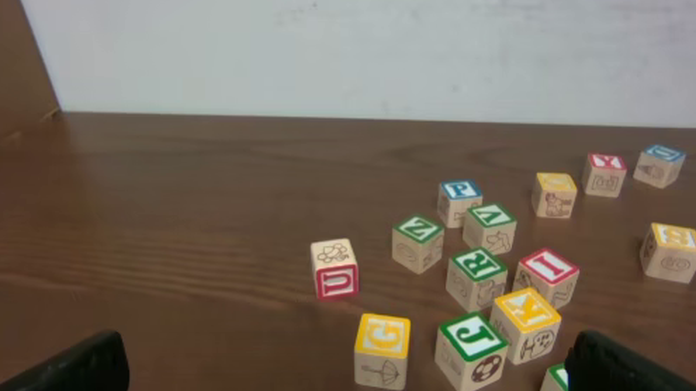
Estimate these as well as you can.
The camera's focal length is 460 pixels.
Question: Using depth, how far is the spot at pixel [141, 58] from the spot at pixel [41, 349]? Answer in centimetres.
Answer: Around 42.7 centimetres

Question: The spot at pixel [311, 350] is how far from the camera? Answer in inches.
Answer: Around 11.7 inches

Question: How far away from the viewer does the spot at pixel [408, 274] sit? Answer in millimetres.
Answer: Around 355 millimetres

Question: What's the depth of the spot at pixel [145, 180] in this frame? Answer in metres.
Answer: Around 0.495 metres

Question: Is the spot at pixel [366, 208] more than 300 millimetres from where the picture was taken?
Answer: Yes

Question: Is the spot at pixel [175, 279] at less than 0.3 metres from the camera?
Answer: No

